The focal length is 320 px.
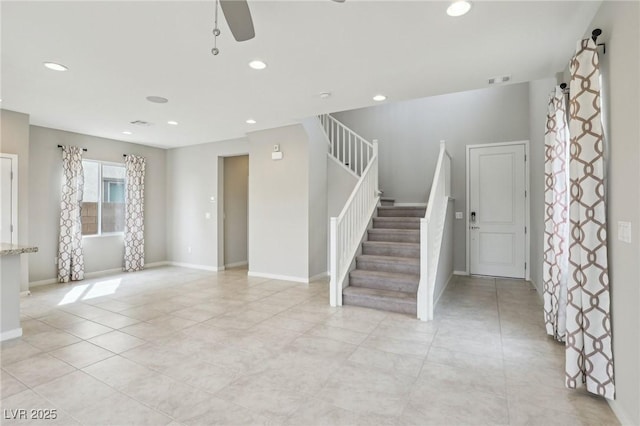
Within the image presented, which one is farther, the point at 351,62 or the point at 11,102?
the point at 11,102

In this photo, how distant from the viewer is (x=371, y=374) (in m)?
2.52

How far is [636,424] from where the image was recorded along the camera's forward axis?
5.74ft

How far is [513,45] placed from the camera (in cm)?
280

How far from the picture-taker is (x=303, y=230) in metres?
5.70

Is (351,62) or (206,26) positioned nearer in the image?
(206,26)

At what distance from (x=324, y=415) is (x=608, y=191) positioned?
2332 mm

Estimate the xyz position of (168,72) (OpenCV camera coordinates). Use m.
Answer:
(-1.58, -1.46, 3.34)

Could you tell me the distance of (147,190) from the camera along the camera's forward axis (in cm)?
729

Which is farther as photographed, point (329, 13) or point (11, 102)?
point (11, 102)

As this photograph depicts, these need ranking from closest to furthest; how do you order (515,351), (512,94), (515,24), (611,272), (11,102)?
(611,272) → (515,24) → (515,351) → (11,102) → (512,94)

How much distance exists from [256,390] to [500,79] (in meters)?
3.89

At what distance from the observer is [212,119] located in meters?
5.19

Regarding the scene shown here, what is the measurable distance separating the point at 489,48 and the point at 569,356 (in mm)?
2557

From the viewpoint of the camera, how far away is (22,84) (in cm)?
365

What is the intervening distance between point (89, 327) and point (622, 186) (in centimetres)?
489

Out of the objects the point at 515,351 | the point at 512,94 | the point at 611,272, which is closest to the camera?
the point at 611,272

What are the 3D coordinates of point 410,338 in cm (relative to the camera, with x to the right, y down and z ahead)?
(91, 126, 321)

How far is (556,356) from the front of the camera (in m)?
2.81

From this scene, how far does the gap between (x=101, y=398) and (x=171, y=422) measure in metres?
0.66

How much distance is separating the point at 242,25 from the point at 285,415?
93.5 inches

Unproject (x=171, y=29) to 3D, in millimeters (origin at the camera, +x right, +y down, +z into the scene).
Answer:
(-1168, -1444, 2520)

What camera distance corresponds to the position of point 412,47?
284cm
